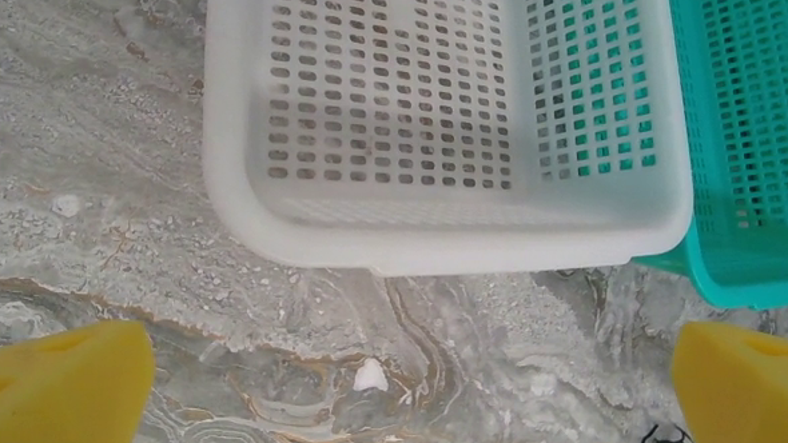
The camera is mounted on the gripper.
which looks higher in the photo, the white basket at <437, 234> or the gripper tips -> the white basket at <437, 234>
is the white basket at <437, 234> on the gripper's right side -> yes
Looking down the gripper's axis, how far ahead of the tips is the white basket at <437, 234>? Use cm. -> about 10.8cm
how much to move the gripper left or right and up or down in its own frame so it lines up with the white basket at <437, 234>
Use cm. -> 1.1cm to the right and 4.9cm down
